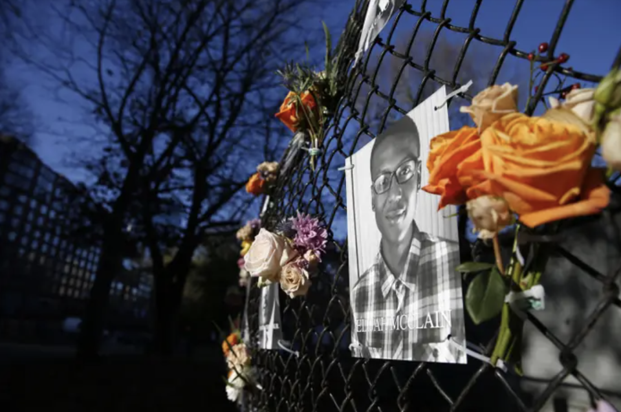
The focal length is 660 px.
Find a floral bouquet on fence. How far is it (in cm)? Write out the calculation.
Position in the image: (310, 98)
Endpoints: (310, 167), (323, 23)
Span in the image = sqrt((323 - 310)**2 + (167 - 23)**2) = 145 px
Physical span ~ 22.6 cm
Distance = focal length * physical span / span in the image = 660 * 22.6 / 145 = 102.9 cm
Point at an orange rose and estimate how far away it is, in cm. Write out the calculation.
Position in the image: (536, 169)
Endpoints: (474, 153), (607, 188)
Span in the image = sqrt((607 - 474)**2 + (188 - 153)**2) = 138 px
Physical span ~ 9.8 cm
Distance = focal length * physical span / span in the image = 660 * 9.8 / 138 = 46.9 cm
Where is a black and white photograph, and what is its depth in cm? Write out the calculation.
Position in the image: (403, 248)
Endpoints: (397, 121), (411, 360)
Span in the image = sqrt((411 - 397)**2 + (360 - 121)**2) = 239 px
Physical span ~ 24.1 cm
Distance = focal length * physical span / span in the image = 660 * 24.1 / 239 = 66.6 cm
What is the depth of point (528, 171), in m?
0.469
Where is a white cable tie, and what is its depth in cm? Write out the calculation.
Position in the image: (476, 354)
Endpoints: (446, 339), (506, 368)
Span in the image = sqrt((506 - 446)**2 + (368 - 339)**2) = 67 px
Physical span ~ 5.3 cm
Distance = focal length * physical span / span in the image = 660 * 5.3 / 67 = 52.2 cm
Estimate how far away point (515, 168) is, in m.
0.475
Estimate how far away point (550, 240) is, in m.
0.483
